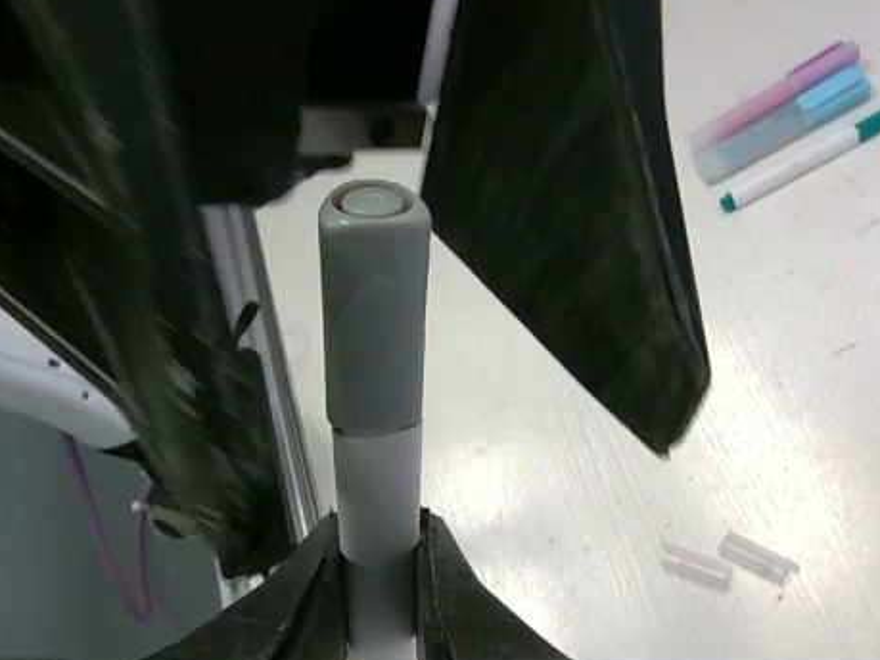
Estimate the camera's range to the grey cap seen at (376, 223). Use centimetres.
8.0 cm, roughly.
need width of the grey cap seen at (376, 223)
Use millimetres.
Approximately 12 mm.
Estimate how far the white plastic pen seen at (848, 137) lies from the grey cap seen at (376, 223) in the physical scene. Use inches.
Roughly 21.6 in in a straight line.
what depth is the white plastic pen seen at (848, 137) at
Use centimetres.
Depth: 50.2 cm.
